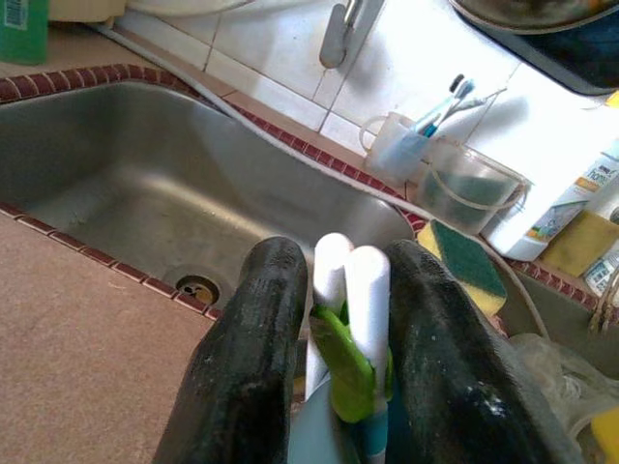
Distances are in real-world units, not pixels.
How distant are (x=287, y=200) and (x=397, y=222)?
0.487 ft

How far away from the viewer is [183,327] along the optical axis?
0.665ft

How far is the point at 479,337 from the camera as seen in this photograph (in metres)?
0.06

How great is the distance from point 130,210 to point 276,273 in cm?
46.8

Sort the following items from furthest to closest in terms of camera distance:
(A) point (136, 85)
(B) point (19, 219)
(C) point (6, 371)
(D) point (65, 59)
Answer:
(A) point (136, 85) → (D) point (65, 59) → (B) point (19, 219) → (C) point (6, 371)

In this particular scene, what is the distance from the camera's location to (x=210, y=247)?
1.652ft

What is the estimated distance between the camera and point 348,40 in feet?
1.55

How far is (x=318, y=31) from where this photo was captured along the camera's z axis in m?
0.50

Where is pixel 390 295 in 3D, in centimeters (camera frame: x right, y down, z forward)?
(1.7, 1.4, 8.4)

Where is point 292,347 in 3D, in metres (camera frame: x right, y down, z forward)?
(-0.003, 0.020, 0.067)

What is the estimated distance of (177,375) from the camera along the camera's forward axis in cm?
18.0

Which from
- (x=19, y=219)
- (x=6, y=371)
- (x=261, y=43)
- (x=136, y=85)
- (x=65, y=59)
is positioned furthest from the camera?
(x=261, y=43)

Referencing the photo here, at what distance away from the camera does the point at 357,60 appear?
0.51 m

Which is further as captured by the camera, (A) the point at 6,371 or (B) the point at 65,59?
(B) the point at 65,59

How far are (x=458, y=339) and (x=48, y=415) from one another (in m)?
0.16

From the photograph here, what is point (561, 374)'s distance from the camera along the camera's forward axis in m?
0.50

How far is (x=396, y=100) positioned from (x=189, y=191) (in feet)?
1.01

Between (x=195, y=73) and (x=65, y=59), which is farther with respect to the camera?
(x=195, y=73)

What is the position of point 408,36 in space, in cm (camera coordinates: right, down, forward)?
(12.1, -24.3, 48.8)

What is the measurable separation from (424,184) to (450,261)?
0.470 feet

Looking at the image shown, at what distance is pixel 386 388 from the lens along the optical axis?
8.1 centimetres

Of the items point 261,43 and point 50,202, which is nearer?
point 50,202
